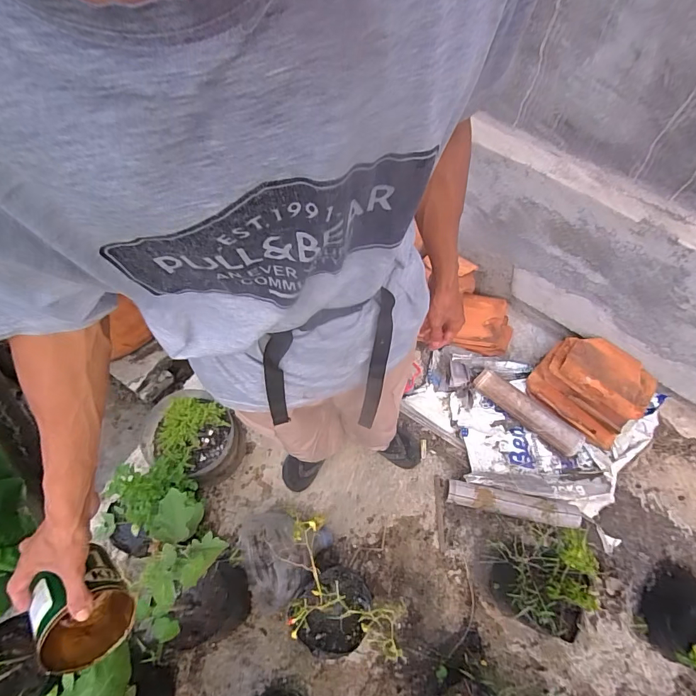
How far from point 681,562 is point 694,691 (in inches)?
11.89

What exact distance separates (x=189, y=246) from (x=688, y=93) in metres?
1.011

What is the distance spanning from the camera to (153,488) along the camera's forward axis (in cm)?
94.7

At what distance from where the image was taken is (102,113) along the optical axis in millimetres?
179

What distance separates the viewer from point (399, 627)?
3.664 feet

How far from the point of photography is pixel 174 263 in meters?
0.303

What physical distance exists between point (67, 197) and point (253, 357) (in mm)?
277

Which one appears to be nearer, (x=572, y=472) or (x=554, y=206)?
(x=554, y=206)

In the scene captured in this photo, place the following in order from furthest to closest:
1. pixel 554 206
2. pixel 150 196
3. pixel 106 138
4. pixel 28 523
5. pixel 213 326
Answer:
pixel 28 523 → pixel 554 206 → pixel 213 326 → pixel 150 196 → pixel 106 138

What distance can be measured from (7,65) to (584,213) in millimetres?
1181

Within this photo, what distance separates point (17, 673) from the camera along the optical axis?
36.90 inches

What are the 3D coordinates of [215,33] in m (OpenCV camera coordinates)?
(-0.052, -0.124, 0.160)

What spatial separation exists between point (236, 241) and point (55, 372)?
24.8 cm

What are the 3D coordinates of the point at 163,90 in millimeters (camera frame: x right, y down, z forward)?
(-78, -109, 172)

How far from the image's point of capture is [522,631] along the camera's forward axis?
3.659 feet

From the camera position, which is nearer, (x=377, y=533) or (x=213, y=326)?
(x=213, y=326)

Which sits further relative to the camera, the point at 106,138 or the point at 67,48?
the point at 106,138

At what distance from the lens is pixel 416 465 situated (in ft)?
4.336

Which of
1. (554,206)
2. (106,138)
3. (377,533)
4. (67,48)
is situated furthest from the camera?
(377,533)

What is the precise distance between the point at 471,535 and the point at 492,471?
0.201m

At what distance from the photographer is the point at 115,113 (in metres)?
0.178

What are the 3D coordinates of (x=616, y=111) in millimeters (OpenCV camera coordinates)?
(587, -518, 886)

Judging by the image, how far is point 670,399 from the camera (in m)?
1.312
